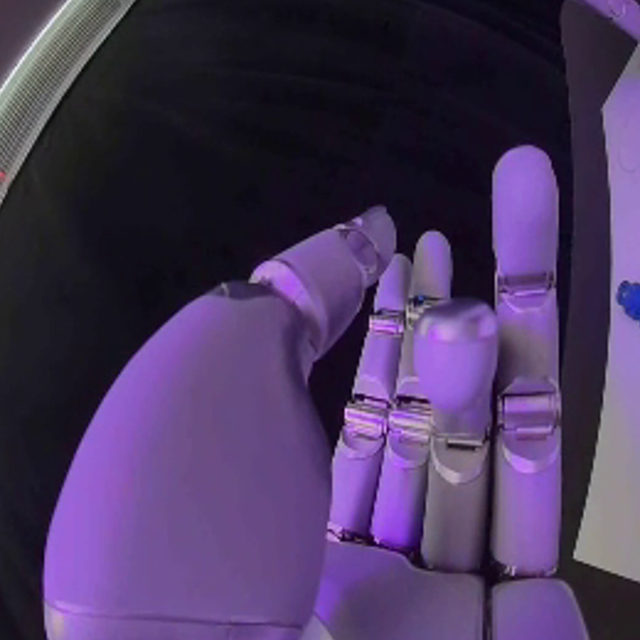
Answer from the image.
[request] How far does point (338, 198) lie from the point of view of this shot in cm? Just the number.
[reply] 60.4
[request] Range to point (599, 400) in cm? Just the number.
[reply] 23.1
[request] Find the depth of point (43, 390). (in cm) Just the number.
[reply] 59.9
[request] Which is at a greater distance from the camera, point (70, 244) or point (48, 176)?
[reply] point (48, 176)
[request] Does point (48, 193) sit beyond the 32 centimetres mark from the camera?
[reply] yep
[request] Depth to point (210, 20), please. (in cm) Just the number.
[reply] 86.7
[request] Find the distance between point (599, 400) and point (210, 20). (in cm) Just the number.
[reply] 117.7
